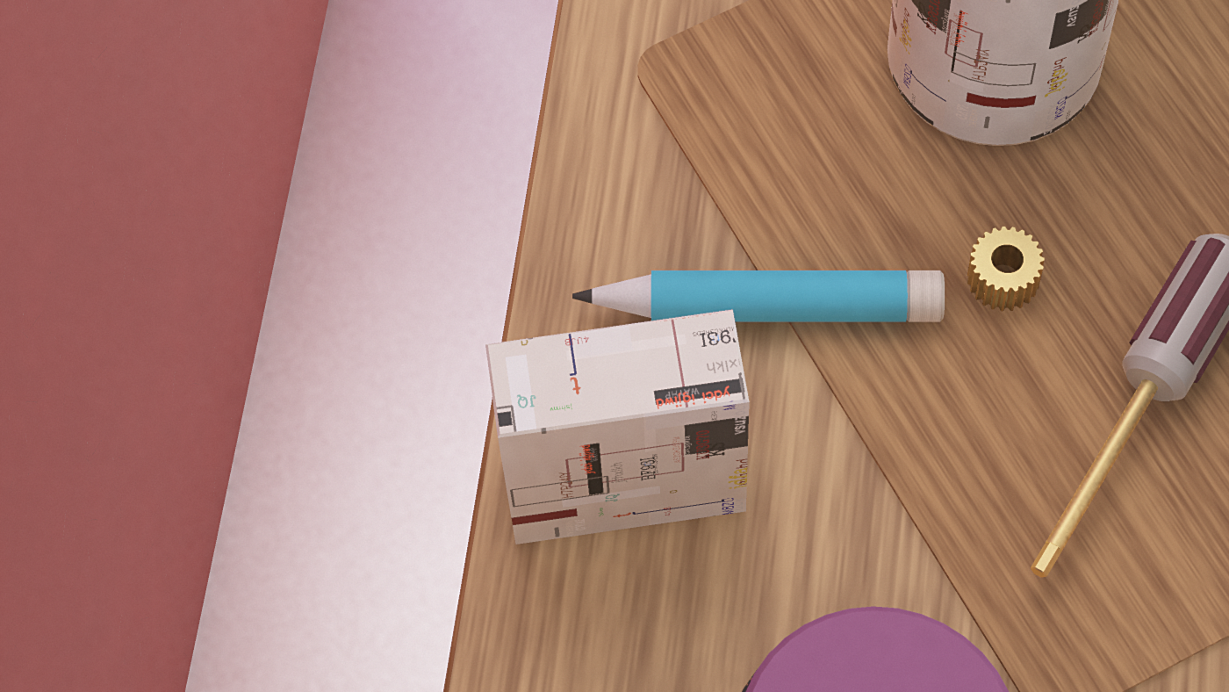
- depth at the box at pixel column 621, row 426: 0.835 m
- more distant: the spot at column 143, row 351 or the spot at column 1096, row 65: the spot at column 143, row 351
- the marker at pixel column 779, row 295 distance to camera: 0.923 m
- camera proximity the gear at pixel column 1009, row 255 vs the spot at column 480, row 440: the gear at pixel column 1009, row 255
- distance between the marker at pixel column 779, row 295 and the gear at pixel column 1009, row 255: 0.079 m
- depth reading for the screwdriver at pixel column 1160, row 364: 0.900 m
